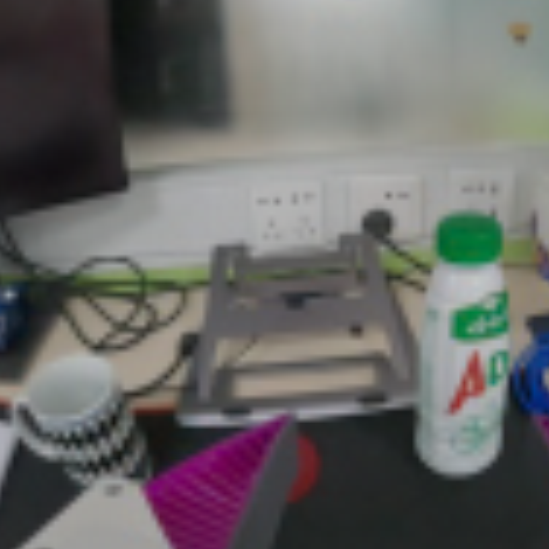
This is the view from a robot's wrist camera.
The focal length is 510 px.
Input: The spot at pixel [113, 359] farther than the spot at pixel [341, 423] by?
Output: 0.128 m
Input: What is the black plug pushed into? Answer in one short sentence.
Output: The black plug is in a white socket on the wall panel behind the desk.
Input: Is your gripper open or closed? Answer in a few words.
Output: It looks open.
Input: Out of the spot at pixel [271, 347] and the desk at [365, 446], which one is the farther away?
Output: The spot at pixel [271, 347]
Input: Farther one, the spot at pixel [470, 464] or the spot at pixel [32, 347]?
Output: The spot at pixel [32, 347]
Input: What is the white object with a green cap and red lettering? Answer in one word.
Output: Bottle
